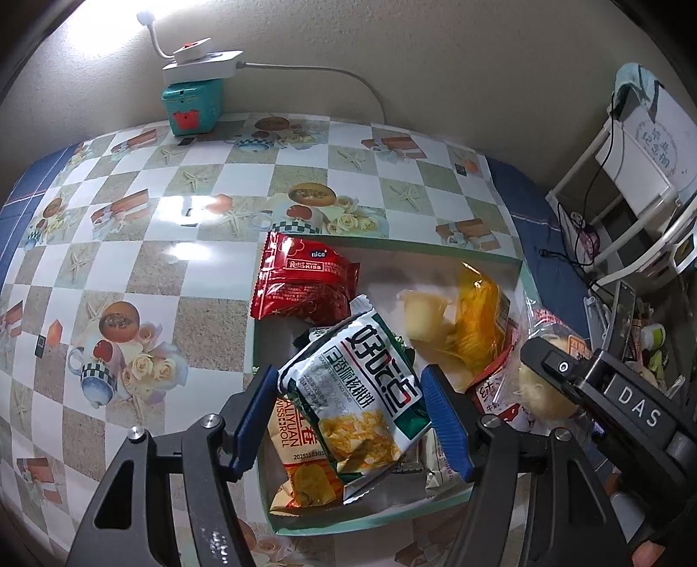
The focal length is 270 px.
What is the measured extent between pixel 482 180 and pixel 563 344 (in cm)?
36.4

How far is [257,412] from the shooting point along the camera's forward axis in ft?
0.290

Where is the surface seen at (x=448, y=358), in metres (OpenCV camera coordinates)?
(0.094, 0.055, 0.233)

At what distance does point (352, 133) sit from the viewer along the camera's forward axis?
0.356 m

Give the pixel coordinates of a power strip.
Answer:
(202, 67)

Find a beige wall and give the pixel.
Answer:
(436, 66)

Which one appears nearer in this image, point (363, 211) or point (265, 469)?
point (265, 469)

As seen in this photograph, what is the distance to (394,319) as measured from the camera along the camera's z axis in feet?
0.785

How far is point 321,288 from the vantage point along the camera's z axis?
0.198m

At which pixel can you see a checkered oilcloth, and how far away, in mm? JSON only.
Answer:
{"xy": [174, 218], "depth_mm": 238}

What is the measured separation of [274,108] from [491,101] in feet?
1.268

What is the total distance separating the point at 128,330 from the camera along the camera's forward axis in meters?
0.182

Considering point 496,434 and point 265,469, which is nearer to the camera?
point 496,434

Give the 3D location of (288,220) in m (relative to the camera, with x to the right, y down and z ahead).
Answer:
(-0.061, -0.082, 0.265)

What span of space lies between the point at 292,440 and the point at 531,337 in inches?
6.17

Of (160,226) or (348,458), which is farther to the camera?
(160,226)

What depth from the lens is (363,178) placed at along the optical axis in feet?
1.040

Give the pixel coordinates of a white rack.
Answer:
[636,156]

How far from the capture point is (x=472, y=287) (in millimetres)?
242

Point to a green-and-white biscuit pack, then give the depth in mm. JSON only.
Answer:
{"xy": [362, 393], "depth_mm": 109}

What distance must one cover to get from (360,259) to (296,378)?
0.166m

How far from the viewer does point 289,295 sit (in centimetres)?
18.8
